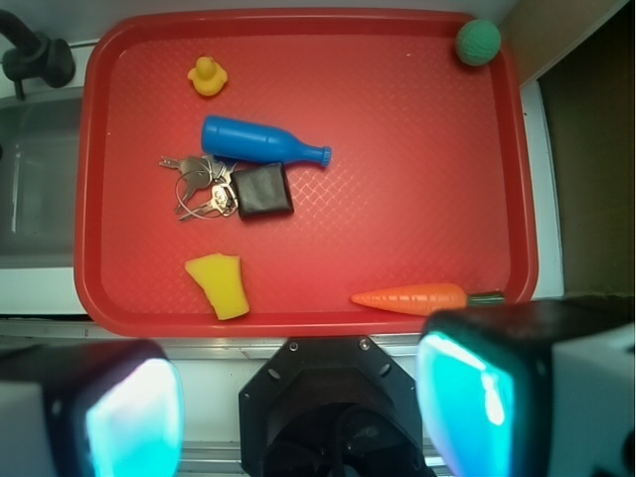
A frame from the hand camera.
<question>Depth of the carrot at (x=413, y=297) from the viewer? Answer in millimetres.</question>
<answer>279 mm</answer>
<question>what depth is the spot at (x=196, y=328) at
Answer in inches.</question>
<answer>11.0 in</answer>
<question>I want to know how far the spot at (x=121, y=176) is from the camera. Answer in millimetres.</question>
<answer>306 mm</answer>
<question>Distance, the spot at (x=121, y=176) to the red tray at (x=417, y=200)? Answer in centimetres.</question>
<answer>28.1 cm</answer>
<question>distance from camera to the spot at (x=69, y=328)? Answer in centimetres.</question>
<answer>30.1 cm</answer>
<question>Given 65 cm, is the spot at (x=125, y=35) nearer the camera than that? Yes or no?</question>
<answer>yes</answer>
